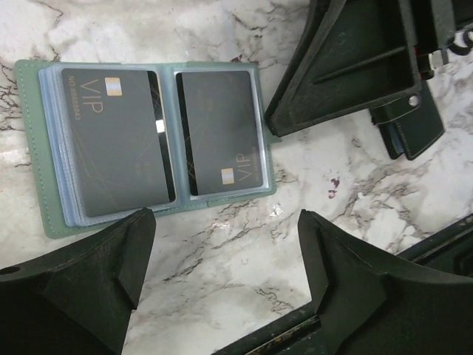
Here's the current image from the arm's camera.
Q1. Sweeping sideways from the photo's centre, which direction gets you to the dark VIP card at pixel (x=114, y=105) before you hit the edge, right or left?
A1. Left.

Q2. If the dark VIP card at pixel (x=114, y=105) is the target, which direction of camera turn would worsen the aim, left or right?
A2. Right.

